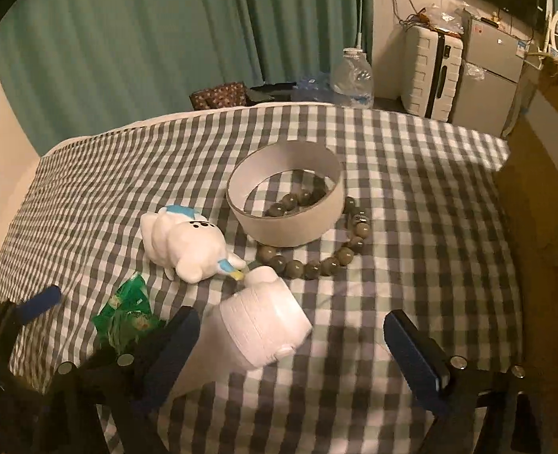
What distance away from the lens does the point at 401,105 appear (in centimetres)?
141.6

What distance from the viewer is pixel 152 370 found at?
0.060 meters

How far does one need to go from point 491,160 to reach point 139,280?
0.356 metres

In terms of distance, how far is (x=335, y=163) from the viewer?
16.5 centimetres

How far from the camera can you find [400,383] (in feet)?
0.346

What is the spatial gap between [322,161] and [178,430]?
0.726ft

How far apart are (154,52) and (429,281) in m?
1.264

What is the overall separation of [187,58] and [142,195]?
1.266m

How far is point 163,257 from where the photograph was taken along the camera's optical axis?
15.5cm

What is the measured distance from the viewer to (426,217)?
0.531 ft

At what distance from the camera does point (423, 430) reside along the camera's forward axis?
0.083 metres

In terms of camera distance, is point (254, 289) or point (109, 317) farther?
point (109, 317)

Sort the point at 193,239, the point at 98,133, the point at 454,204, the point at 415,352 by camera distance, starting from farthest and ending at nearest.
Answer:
the point at 98,133 > the point at 454,204 > the point at 193,239 > the point at 415,352

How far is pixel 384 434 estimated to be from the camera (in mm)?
89

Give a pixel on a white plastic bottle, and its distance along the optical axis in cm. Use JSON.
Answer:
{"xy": [259, 328], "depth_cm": 10.9}

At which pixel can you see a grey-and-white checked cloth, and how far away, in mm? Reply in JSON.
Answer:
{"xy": [411, 221], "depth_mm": 163}

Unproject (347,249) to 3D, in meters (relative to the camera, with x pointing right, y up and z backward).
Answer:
(0.045, -0.015, -0.155)

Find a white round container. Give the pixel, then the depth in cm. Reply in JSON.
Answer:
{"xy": [289, 197], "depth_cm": 18.5}

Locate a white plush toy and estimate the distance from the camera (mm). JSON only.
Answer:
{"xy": [186, 245], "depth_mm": 140}

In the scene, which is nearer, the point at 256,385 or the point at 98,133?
the point at 256,385

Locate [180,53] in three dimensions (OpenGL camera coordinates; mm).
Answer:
(-530, 916, -974)
